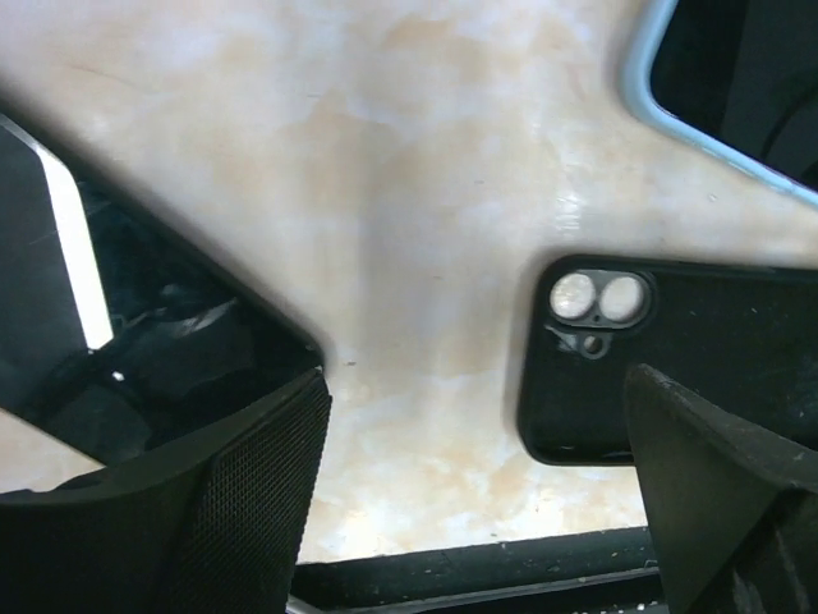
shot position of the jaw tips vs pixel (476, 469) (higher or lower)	higher
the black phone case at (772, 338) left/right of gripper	right
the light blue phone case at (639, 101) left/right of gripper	right
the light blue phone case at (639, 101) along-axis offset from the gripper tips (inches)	3
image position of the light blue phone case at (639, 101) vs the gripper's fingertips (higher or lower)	higher
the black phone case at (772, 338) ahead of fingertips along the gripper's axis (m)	0.04
